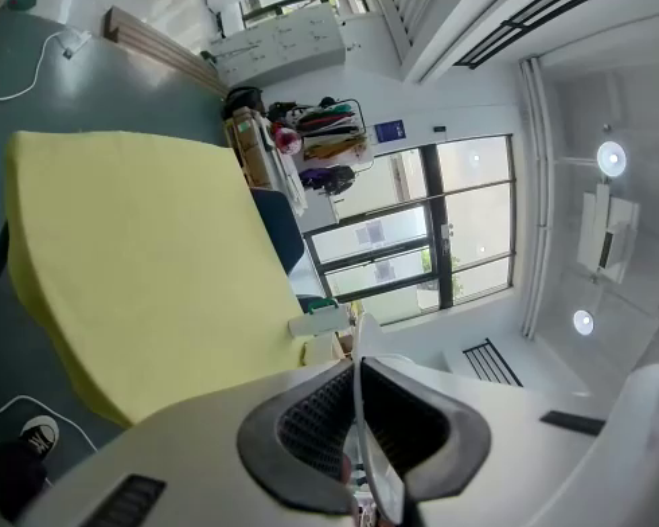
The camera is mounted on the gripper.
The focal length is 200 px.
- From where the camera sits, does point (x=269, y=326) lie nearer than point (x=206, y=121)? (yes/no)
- yes
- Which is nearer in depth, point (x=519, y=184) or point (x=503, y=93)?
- Going with point (x=503, y=93).
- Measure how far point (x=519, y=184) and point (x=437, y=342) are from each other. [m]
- Around 3.97 m, point to point.
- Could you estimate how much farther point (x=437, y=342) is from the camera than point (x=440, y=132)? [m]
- Depth difference is 1.66 m.
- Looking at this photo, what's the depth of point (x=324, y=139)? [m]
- It's about 2.43 m away.
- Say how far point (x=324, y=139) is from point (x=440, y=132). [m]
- About 1.93 m, straight-line.
